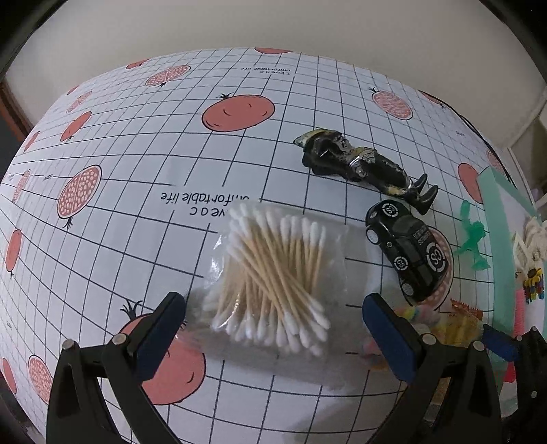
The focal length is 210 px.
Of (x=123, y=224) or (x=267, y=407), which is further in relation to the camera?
(x=123, y=224)

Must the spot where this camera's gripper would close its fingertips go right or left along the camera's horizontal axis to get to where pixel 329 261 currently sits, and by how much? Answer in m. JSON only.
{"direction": "right", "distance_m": 0.031}

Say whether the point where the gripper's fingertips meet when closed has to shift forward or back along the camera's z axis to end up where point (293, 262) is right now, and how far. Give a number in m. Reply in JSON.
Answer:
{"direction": "back", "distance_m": 0.031}

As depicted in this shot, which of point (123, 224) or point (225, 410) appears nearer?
point (225, 410)

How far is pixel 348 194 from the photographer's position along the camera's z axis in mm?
144

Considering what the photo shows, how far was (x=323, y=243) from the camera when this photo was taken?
10.5 cm

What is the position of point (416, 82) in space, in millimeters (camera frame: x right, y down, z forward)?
(260, -275, 233)

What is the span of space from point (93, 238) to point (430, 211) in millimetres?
282

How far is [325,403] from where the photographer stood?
9.2cm

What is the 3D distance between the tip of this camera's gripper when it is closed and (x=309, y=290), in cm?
4.1

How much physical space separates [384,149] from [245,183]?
134 millimetres

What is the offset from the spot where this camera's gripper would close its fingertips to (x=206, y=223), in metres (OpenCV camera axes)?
(-0.043, -0.042, 0.001)

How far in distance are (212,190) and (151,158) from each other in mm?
73

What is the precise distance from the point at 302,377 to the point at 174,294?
8.5 centimetres

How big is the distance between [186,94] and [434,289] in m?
0.296

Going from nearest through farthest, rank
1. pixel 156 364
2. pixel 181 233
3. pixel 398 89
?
pixel 156 364 < pixel 181 233 < pixel 398 89

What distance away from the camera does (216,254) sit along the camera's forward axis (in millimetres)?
121

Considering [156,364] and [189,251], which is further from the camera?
[189,251]

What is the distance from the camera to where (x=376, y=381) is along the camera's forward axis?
9.7 centimetres

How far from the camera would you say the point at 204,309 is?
101 millimetres

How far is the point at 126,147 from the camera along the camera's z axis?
159mm

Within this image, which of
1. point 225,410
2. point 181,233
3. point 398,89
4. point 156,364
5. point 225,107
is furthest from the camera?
point 398,89

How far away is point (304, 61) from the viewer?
23.1 centimetres

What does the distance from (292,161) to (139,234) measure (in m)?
0.125

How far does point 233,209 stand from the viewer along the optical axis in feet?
0.367

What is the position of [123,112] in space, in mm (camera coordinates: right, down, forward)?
(-189, -156, 183)

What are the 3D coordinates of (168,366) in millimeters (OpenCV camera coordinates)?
(-62, 79, 97)
